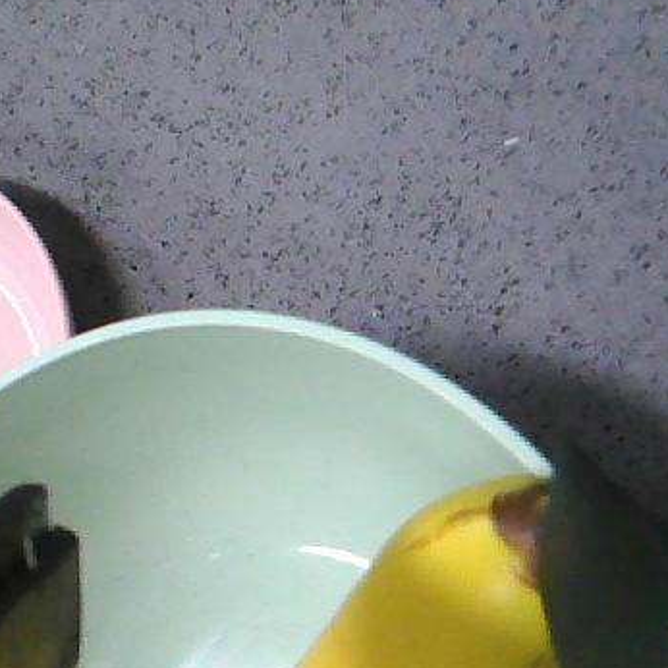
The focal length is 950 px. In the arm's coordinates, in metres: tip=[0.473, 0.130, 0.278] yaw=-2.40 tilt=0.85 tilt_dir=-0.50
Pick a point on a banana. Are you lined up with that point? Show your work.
Banana: at (446, 640)
Going straight down, the gripper lands at: (398, 586)
Offset right in the image ≈ 0.007 m
Offset up in the image ≈ -0.009 m
Image right, in the arm's axes = (cos(yaw), sin(yaw)) = (cos(-2.40), sin(-2.40)) = (-0.737, -0.675)
Image up, in the arm's axes = (-sin(yaw), cos(yaw)) = (0.675, -0.737)
Move = offset right × image right + offset up × image up = 0.007 × (-0.737, -0.675) + (-0.009) × (0.675, -0.737) = (-0.011, 0.002) m
Goal = tip + move = (0.473, 0.130) + (-0.011, 0.002) = (0.462, 0.132) m
Length of the move = √((-0.011)² + 0.002²) = 0.011 m
Lined up (within 0.02 m)? 0.011 < 0.02, so yes
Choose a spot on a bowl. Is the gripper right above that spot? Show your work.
Bowl: at (192, 425)
Going straight down, the gripper lands at: (398, 586)
Offset right in the image ≈ -0.061 m
Offset up in the image ≈ 0.045 m
Image right, in the arm's axes = (cos(yaw), sin(yaw)) = (cos(-2.40), sin(-2.40)) = (-0.737, -0.675)
Image up, in the arm's axes = (-sin(yaw), cos(yaw)) = (0.675, -0.737)
Move = offset right × image right + offset up × image up = -0.061 × (-0.737, -0.675) + 0.045 × (0.675, -0.737) = (0.075, 0.008) m
Goal = tip + move = (0.473, 0.130) + (0.075, 0.008) = (0.548, 0.138) m
Length of the move = √(0.075² + 0.008²) = 0.075 m
Lined up (within 0.02 m)? 0.075 ≥ 0.02, so no
